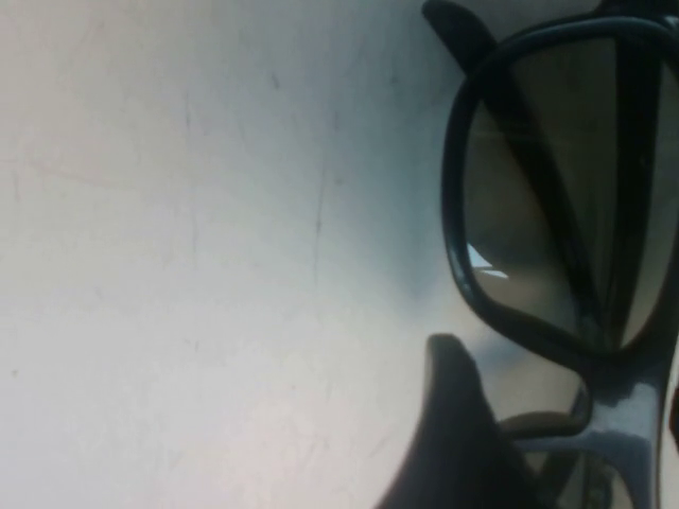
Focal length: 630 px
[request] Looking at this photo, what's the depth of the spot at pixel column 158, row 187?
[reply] It's about 123 mm away.
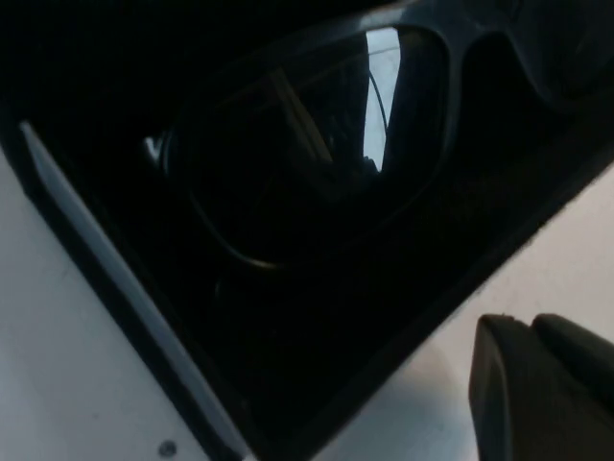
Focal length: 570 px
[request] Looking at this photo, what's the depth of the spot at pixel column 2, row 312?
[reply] It's about 89 mm away.
